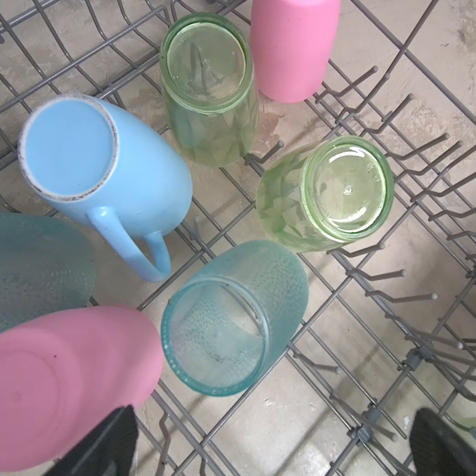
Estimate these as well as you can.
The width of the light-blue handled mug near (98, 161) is 7 cm.
